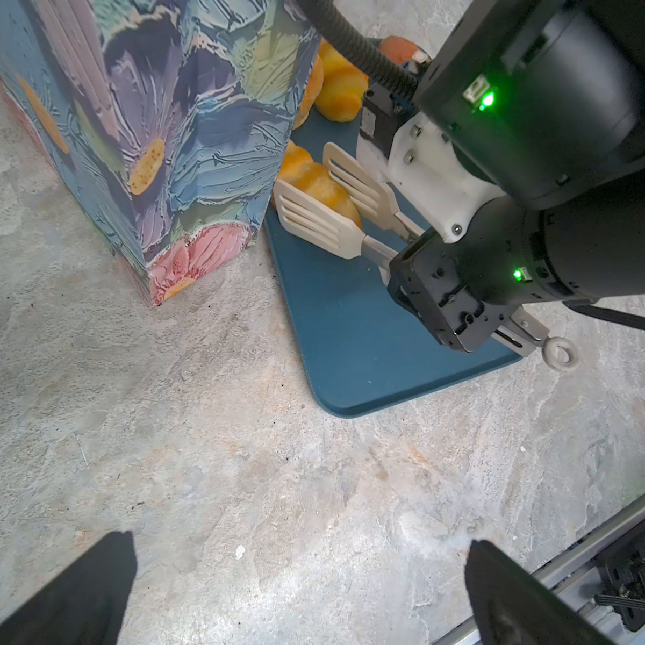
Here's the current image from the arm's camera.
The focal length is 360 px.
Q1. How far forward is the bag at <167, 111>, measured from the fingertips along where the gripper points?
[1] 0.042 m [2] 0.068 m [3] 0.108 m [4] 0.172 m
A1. [3] 0.108 m

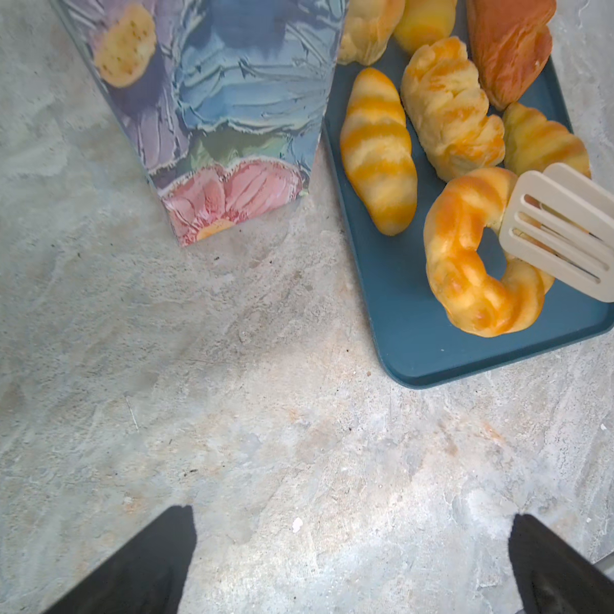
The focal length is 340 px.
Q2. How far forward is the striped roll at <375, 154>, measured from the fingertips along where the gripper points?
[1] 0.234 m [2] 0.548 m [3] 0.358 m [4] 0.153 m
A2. [1] 0.234 m

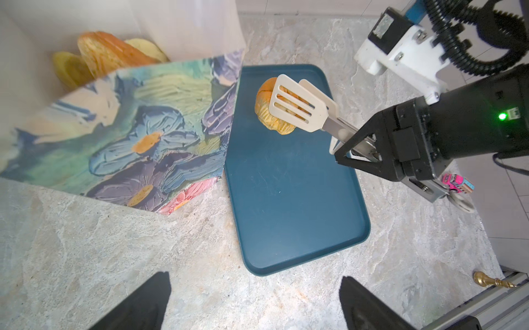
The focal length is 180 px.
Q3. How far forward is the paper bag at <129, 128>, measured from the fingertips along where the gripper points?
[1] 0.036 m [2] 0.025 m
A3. [1] 0.036 m

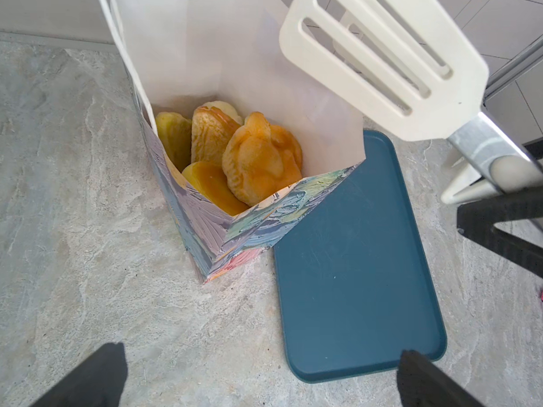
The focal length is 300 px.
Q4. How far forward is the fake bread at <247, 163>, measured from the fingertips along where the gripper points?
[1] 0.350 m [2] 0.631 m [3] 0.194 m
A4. [3] 0.194 m

